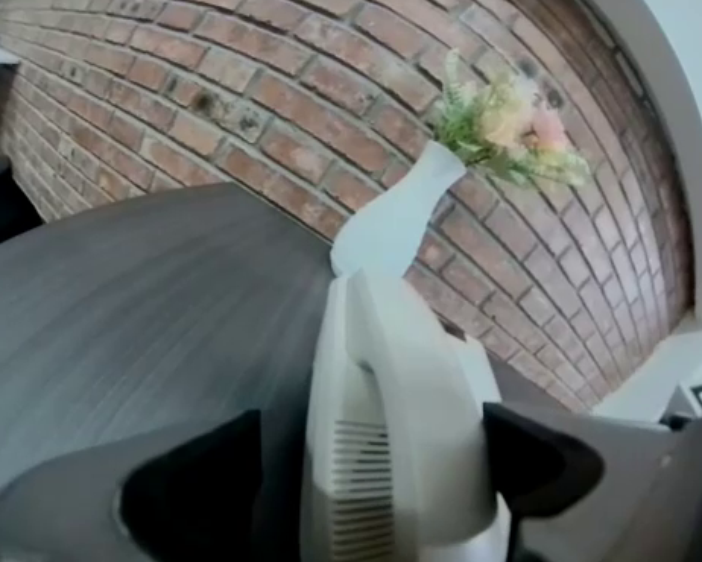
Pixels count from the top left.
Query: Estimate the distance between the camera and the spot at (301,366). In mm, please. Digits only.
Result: 159
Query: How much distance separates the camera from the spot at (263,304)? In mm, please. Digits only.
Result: 186
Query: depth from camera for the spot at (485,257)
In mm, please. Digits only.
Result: 398
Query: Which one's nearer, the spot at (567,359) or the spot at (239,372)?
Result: spot at (239,372)
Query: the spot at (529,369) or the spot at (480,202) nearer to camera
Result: spot at (480,202)
